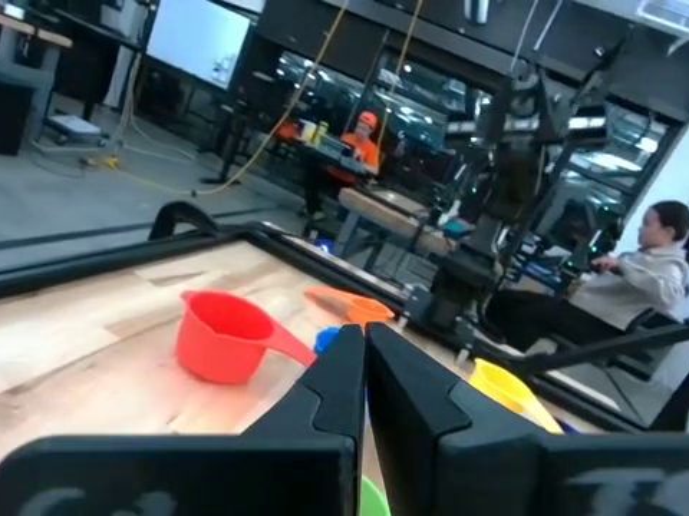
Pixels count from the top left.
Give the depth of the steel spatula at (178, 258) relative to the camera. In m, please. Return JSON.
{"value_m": null}

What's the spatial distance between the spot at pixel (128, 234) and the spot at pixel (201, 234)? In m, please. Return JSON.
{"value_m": 2.37}

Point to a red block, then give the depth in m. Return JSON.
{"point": null, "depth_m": null}

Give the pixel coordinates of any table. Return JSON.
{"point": [72, 366]}

